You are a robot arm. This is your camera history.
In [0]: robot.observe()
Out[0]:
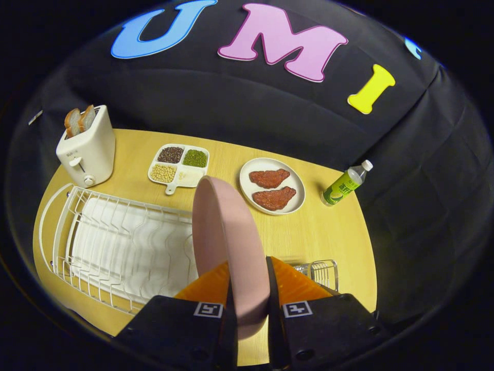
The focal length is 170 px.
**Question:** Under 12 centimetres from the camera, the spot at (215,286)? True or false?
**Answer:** true

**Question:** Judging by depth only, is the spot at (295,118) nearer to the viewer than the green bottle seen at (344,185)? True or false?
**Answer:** false

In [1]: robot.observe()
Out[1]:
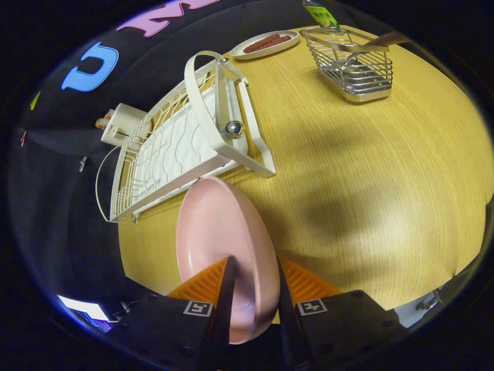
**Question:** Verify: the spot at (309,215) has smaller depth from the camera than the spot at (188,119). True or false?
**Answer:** true

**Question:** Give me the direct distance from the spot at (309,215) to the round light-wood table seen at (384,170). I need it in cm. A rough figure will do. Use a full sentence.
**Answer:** The estimated distance from the round light-wood table seen at (384,170) to the spot at (309,215) is 10 centimetres.

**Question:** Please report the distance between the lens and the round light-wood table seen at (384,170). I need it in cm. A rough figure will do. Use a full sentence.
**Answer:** The camera sees the round light-wood table seen at (384,170) at a depth of 12 centimetres.

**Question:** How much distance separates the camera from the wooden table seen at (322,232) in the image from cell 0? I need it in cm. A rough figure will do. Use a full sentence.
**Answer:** The camera sees the wooden table seen at (322,232) in the image from cell 0 at a depth of 44 centimetres.

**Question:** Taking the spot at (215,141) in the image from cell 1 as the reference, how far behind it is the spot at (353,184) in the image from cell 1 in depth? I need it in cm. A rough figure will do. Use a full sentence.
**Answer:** The difference in camera distance, the spot at (353,184) in the image from cell 1 minus the spot at (215,141) in the image from cell 1, is 4 centimetres.

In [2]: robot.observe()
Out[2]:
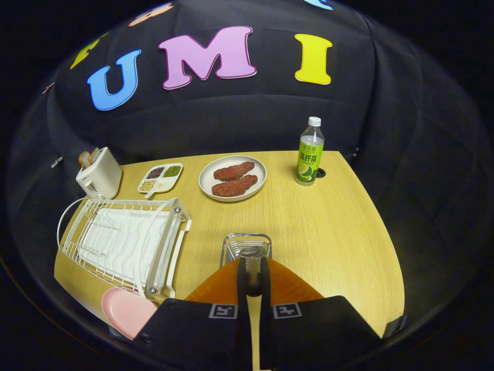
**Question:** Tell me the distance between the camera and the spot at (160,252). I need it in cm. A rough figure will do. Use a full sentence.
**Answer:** Along the camera's viewing axis, the spot at (160,252) is 26 centimetres out.

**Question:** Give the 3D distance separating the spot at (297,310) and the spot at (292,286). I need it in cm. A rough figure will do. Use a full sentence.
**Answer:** The spot at (292,286) lies at a distance from the spot at (297,310) of about 3 centimetres.

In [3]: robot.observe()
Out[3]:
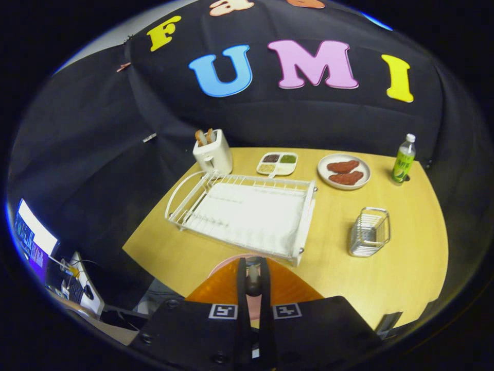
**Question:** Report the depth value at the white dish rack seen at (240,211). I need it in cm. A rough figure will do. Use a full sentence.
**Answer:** The camera's distance to the white dish rack seen at (240,211) comes out to 52 centimetres.

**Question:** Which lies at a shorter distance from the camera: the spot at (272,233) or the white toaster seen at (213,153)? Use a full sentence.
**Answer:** Comparing the spot at (272,233) and the white toaster seen at (213,153), the smaller distance from the camera belongs to the spot at (272,233).

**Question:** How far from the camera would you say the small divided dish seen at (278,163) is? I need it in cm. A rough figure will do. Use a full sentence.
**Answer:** Seen from the camera, the small divided dish seen at (278,163) lies at a depth of 68 centimetres.

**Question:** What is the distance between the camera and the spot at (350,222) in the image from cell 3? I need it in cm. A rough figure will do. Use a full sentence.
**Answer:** The spot at (350,222) in the image from cell 3 lies at roughly 39 centimetres from the camera.

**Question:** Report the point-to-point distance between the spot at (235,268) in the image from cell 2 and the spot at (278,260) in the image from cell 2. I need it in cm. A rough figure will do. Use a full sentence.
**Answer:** Between the spot at (235,268) in the image from cell 2 and the spot at (278,260) in the image from cell 2, the distance is 22 centimetres.

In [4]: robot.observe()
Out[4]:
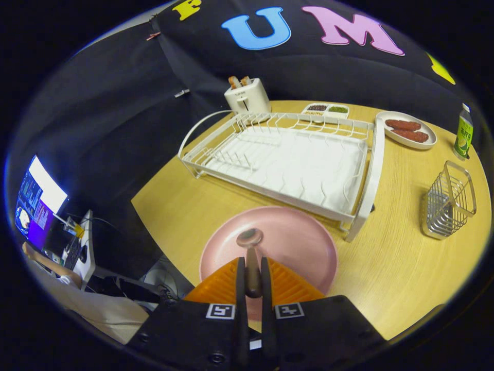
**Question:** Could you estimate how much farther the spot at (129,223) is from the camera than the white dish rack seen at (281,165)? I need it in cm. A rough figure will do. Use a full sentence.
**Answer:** Along the optical axis, the spot at (129,223) lies beyond the white dish rack seen at (281,165) by 50 centimetres.

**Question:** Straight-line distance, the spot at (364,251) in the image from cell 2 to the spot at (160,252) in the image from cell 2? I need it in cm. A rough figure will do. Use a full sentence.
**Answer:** The distance of the spot at (364,251) in the image from cell 2 from the spot at (160,252) in the image from cell 2 is about 42 centimetres.

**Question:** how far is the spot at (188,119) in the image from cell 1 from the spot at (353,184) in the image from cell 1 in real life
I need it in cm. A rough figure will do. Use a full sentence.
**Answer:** The spot at (353,184) in the image from cell 1 and the spot at (188,119) in the image from cell 1 are 33 centimetres apart.

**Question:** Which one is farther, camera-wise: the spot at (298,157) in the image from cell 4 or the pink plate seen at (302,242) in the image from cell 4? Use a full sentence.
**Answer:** Between the spot at (298,157) in the image from cell 4 and the pink plate seen at (302,242) in the image from cell 4, the object deeper in the scene is the spot at (298,157) in the image from cell 4.

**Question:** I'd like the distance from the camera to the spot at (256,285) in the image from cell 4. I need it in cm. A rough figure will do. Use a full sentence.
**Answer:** The photo places the spot at (256,285) in the image from cell 4 at a depth of 10 centimetres.

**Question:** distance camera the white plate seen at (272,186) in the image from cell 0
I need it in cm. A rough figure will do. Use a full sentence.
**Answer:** From the lens, the white plate seen at (272,186) in the image from cell 0 is about 47 centimetres away.

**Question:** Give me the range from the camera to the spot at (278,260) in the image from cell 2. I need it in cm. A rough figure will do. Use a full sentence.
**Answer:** Measured from the camera, the spot at (278,260) in the image from cell 2 is 30 centimetres away.

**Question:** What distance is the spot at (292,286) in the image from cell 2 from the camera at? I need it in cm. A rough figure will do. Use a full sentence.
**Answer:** The photo places the spot at (292,286) in the image from cell 2 at a depth of 9 centimetres.

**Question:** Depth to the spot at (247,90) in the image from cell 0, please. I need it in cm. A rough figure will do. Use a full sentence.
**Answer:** The estimated depth of the spot at (247,90) in the image from cell 0 from the camera is 46 centimetres.

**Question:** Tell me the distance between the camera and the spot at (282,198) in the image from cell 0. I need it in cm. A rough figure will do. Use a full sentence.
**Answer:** Along the camera's viewing axis, the spot at (282,198) in the image from cell 0 is 45 centimetres out.

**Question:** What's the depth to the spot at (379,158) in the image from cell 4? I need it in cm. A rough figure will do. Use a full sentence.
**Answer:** The distance between the lens and the spot at (379,158) in the image from cell 4 is 14 centimetres.

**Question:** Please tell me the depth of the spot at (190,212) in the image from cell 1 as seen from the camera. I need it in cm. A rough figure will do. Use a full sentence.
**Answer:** The camera sees the spot at (190,212) in the image from cell 1 at a depth of 20 centimetres.

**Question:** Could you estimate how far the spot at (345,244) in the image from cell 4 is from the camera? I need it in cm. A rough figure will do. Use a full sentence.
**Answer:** The spot at (345,244) in the image from cell 4 has a depth from the camera of 20 centimetres.

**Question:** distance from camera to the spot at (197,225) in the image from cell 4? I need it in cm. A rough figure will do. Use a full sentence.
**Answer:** The depth at the spot at (197,225) in the image from cell 4 is 33 centimetres.

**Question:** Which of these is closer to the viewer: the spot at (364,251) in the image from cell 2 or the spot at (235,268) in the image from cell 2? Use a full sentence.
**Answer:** Looking at the spot at (364,251) in the image from cell 2 and the spot at (235,268) in the image from cell 2, the camera sits closer to the spot at (235,268) in the image from cell 2.

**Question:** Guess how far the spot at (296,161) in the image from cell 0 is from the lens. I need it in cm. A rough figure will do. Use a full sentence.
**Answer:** The range from the camera to the spot at (296,161) in the image from cell 0 is 60 centimetres.

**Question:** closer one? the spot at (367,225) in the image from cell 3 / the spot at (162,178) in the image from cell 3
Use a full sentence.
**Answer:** Of the spot at (162,178) in the image from cell 3 and the spot at (367,225) in the image from cell 3, the one nearer the lens is the spot at (367,225) in the image from cell 3.

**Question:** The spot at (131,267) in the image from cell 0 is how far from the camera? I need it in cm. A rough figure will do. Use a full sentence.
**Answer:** The depth of the spot at (131,267) in the image from cell 0 is 23 centimetres.

